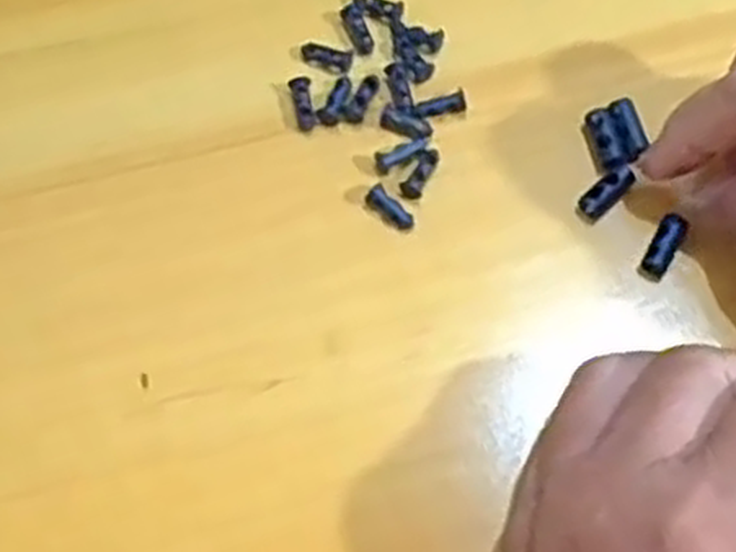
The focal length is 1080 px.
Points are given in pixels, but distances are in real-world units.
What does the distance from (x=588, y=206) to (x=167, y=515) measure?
0.499 ft

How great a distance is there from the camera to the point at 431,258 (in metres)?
0.327

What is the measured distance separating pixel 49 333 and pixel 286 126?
9.5 cm

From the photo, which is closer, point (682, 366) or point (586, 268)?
point (682, 366)

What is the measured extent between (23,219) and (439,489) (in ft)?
0.494

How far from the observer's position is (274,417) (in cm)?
31.0

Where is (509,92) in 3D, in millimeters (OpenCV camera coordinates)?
(45, -58, 343)

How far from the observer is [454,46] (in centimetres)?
35.0

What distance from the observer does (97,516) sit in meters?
0.307

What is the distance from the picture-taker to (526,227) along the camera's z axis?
1.075 feet

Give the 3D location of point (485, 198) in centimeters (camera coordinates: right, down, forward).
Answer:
(3.6, -2.4, 33.2)

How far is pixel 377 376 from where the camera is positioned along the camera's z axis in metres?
0.314

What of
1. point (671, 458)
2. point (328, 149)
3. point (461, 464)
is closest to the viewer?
point (671, 458)

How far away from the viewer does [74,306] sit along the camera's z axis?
0.327 metres

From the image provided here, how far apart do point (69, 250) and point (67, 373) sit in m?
0.038

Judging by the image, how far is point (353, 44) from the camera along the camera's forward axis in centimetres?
35.1

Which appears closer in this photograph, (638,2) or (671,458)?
(671,458)

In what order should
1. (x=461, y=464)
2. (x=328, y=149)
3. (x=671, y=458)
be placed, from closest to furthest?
1. (x=671, y=458)
2. (x=461, y=464)
3. (x=328, y=149)

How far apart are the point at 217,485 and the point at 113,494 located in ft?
0.097

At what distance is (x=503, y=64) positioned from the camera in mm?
347

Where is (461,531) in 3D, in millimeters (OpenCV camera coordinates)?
(26, 70, 295)

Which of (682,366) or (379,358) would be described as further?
(379,358)

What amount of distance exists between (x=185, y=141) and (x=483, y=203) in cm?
9.6
